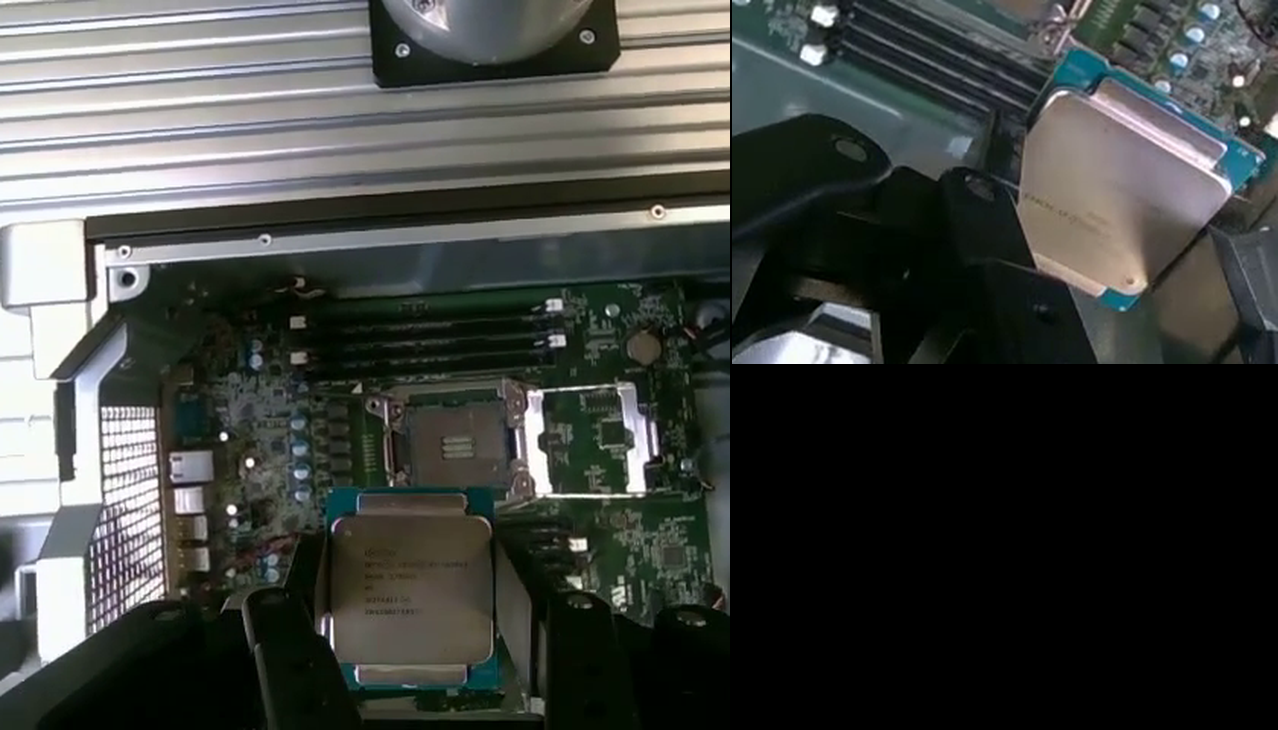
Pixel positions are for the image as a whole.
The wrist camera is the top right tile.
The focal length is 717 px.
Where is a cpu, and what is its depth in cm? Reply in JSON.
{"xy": [1120, 190], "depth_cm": 14.3}
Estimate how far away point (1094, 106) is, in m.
0.133
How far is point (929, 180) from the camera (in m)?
0.117
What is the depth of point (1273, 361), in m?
0.114
